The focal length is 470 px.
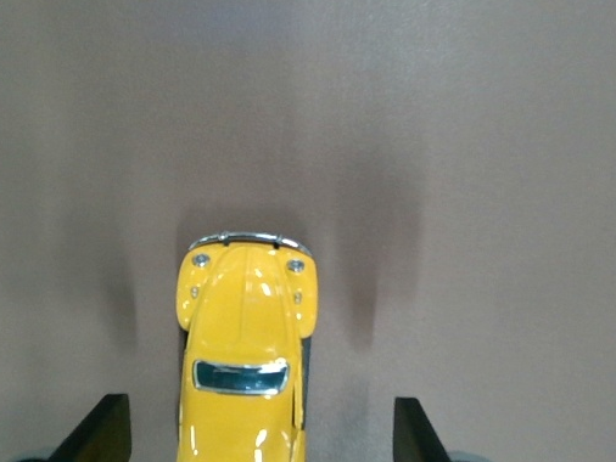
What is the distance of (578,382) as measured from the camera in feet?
0.596

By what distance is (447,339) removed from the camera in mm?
176

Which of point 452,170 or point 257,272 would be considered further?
point 452,170

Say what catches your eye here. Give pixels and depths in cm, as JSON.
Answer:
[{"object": "car", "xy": [242, 375], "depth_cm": 13.7}]

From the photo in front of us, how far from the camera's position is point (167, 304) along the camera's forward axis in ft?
0.553

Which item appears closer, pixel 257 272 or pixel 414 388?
pixel 257 272

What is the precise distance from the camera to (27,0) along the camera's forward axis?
0.151 m

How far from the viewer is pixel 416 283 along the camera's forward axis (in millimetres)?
172

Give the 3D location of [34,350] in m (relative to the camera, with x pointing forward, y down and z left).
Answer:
(0.168, 0.044, 0.100)

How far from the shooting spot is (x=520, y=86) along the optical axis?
16.4 centimetres

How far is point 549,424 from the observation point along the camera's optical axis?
18.4cm

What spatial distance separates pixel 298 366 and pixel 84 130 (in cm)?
10.6

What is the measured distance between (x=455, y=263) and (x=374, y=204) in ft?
0.122

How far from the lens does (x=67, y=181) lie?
0.160 meters

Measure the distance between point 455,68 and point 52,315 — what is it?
16.7 cm

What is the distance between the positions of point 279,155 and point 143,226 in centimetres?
5.4

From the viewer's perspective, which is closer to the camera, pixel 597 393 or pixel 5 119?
pixel 5 119

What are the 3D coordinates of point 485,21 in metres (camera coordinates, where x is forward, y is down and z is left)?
(0.160, -0.071, -0.060)
